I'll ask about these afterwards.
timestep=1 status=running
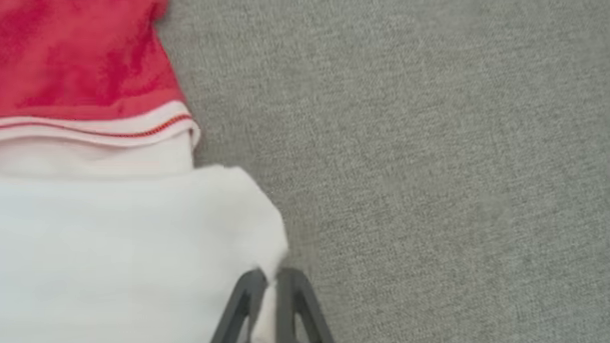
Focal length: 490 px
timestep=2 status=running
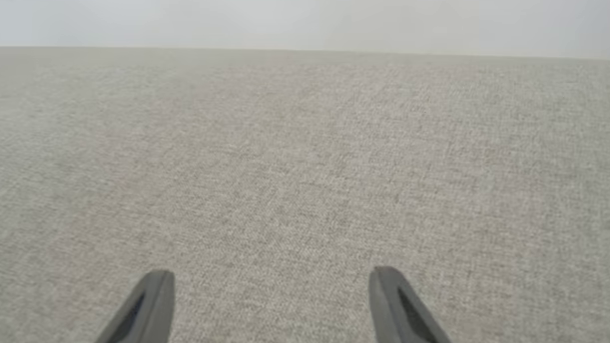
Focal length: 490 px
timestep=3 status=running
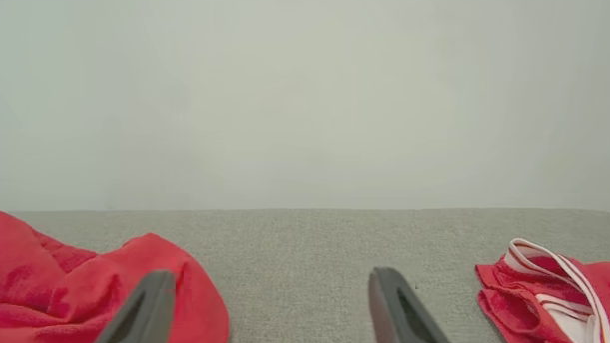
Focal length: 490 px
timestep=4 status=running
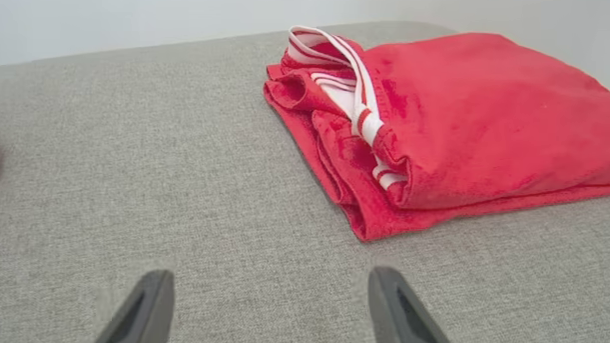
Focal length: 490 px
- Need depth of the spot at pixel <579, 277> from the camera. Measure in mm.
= 212
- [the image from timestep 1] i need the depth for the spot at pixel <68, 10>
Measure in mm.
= 173
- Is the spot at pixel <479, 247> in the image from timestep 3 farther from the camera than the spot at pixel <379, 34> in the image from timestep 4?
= no
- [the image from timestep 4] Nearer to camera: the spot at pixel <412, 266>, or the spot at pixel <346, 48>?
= spot at pixel <412, 266>
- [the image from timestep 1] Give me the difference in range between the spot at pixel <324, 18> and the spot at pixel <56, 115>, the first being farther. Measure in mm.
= 33
